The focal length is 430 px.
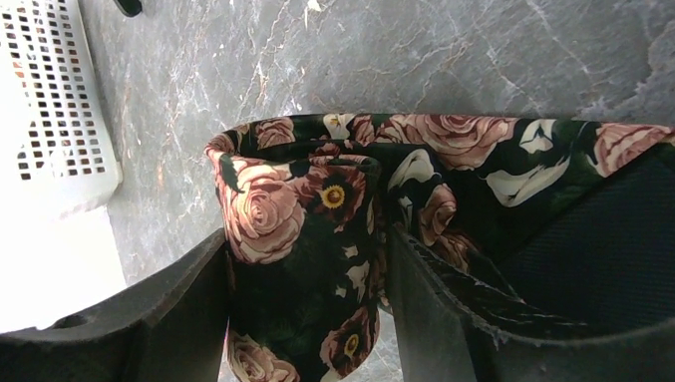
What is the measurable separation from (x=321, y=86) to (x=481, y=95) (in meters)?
0.072

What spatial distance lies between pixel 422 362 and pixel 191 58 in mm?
235

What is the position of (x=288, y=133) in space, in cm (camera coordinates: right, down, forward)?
(-1.8, -2.1, 15.9)

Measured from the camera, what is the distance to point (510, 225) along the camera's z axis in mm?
117

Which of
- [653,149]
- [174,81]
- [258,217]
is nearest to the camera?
[653,149]

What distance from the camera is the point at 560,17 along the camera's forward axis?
102mm

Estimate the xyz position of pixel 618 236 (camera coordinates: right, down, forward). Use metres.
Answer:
(0.062, 0.010, 0.097)

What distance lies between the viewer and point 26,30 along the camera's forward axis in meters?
0.423

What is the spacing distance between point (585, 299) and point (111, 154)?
470mm

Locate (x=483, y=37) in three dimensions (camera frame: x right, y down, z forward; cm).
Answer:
(3.9, -4.2, 11.8)

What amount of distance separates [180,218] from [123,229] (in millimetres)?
224

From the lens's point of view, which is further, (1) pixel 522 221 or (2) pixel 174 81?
(2) pixel 174 81

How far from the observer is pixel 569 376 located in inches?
1.93

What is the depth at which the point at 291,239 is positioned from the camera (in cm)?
11.5

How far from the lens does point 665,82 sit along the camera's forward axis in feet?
0.294

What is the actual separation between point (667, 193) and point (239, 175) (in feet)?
0.314

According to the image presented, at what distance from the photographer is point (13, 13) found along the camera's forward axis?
419mm

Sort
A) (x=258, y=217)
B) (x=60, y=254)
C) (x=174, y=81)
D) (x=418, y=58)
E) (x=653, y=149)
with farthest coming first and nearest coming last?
(x=60, y=254), (x=174, y=81), (x=418, y=58), (x=258, y=217), (x=653, y=149)

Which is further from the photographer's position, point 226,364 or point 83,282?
point 83,282

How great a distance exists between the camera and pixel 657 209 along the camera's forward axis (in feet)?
0.299

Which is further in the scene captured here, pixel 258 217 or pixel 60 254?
pixel 60 254

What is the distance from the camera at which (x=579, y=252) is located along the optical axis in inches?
4.09

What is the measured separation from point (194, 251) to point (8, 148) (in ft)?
1.259
